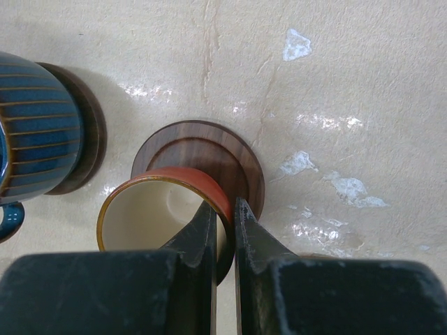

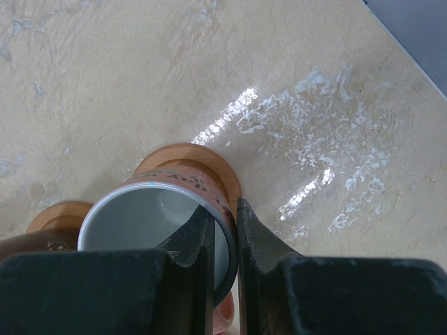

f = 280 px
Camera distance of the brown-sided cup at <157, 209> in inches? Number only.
6.6
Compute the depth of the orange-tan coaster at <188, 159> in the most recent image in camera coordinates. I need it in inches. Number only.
8.2
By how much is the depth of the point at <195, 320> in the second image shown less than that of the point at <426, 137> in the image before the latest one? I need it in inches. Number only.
3.6
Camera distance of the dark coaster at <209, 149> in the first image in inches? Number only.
6.8
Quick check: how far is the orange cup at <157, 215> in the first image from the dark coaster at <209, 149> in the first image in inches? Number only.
2.0
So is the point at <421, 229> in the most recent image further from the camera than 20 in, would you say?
no
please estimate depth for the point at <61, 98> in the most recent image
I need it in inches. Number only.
8.4
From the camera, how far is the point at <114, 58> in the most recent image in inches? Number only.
8.2
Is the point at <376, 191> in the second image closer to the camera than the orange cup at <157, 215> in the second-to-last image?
no
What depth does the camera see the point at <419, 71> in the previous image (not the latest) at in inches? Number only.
6.0
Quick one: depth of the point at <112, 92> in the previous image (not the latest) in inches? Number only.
7.1
